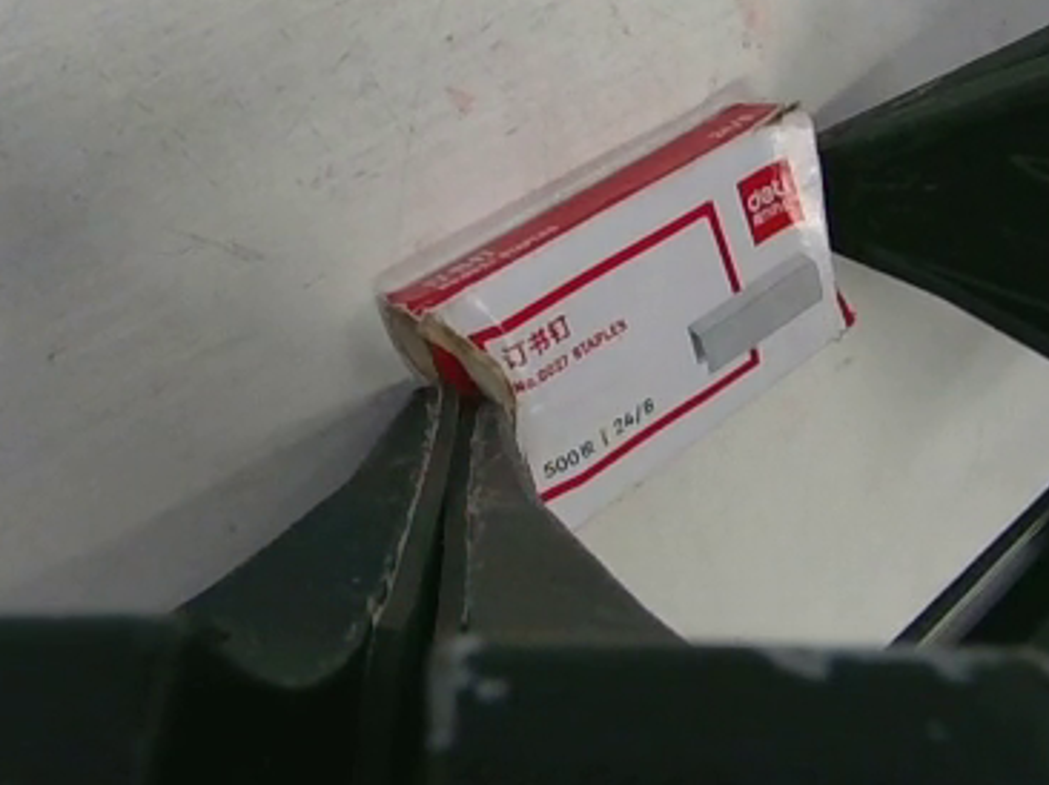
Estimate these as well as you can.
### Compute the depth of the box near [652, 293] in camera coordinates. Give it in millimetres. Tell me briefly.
About 155 mm.

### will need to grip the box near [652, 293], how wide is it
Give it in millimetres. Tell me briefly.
42 mm

